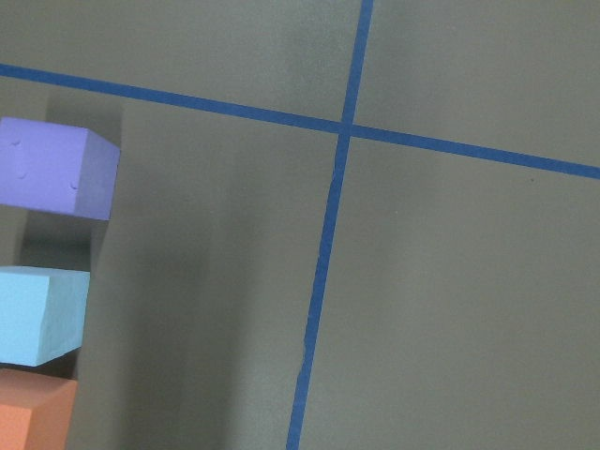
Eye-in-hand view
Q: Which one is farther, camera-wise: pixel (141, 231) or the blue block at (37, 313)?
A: Pixel (141, 231)
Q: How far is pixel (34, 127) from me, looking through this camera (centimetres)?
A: 29.8 cm
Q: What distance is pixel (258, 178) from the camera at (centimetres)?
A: 36.1 cm
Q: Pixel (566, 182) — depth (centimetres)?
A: 36.8 cm
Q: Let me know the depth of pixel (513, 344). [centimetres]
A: 35.8 cm
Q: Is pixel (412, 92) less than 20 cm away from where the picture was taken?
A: Nope
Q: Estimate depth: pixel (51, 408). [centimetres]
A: 30.9 cm
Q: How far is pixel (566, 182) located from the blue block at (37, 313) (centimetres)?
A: 42.0 cm
